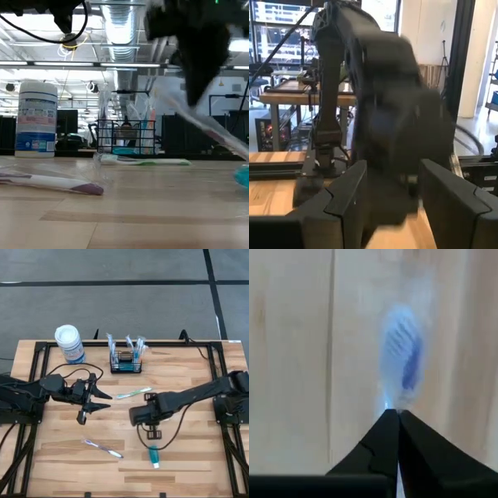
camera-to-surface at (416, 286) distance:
183 millimetres.
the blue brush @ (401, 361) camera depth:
192 millimetres.
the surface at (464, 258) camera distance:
183 millimetres.
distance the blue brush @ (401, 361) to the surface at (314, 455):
94 millimetres.
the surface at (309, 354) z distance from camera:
184 millimetres.
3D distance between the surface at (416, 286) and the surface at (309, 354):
86 millimetres.
